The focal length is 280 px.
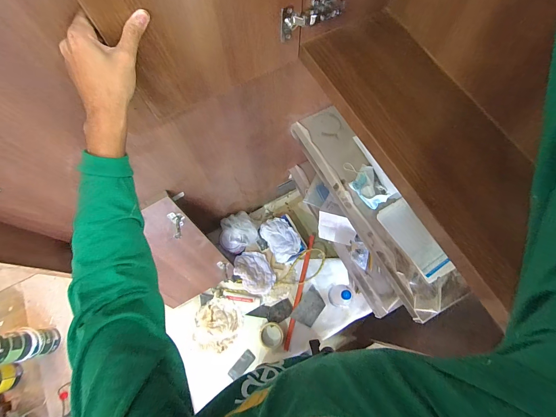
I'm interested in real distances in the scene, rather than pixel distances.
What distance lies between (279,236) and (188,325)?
0.491 meters

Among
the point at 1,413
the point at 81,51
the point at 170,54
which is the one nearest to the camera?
the point at 81,51

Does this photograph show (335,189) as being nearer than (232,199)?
Yes

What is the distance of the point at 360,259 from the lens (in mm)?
955

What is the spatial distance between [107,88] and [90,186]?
0.414 ft

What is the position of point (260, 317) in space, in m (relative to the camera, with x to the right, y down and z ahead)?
(-0.068, 0.434, 1.105)

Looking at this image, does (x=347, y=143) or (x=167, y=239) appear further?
(x=167, y=239)

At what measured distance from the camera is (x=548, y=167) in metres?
0.223

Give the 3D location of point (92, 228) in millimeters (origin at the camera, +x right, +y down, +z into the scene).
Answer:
(-235, 26, 353)

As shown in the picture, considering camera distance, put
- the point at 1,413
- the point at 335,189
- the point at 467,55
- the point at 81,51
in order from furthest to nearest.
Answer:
1. the point at 1,413
2. the point at 335,189
3. the point at 467,55
4. the point at 81,51

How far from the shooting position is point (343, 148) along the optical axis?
31.82 inches

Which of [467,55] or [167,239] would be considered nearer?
[467,55]

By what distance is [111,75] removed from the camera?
0.348 metres

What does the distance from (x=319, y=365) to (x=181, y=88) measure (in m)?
0.491

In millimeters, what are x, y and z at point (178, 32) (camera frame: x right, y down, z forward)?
(-145, -258, 408)

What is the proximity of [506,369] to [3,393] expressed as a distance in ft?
7.015

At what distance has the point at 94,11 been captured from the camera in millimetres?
334

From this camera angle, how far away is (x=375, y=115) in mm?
501

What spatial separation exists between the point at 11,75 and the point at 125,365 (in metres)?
0.425

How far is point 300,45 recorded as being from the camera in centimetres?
55.2

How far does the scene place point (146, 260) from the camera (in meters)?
0.397

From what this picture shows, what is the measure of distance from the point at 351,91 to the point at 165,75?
12.66 inches

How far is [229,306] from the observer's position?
3.664 ft
